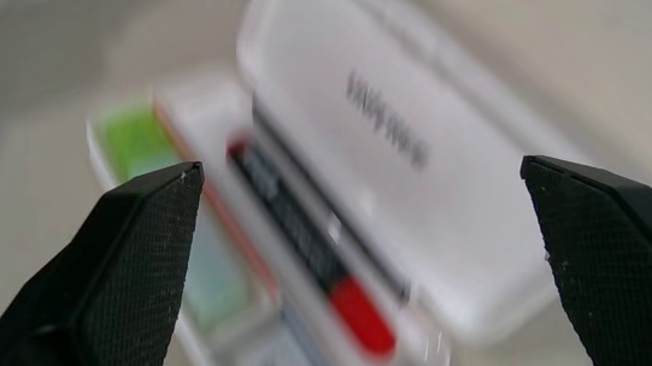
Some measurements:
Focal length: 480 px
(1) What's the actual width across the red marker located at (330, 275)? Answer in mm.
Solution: About 15 mm
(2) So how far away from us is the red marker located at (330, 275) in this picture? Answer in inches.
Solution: About 8.3 in
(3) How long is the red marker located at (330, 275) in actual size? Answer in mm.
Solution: About 125 mm
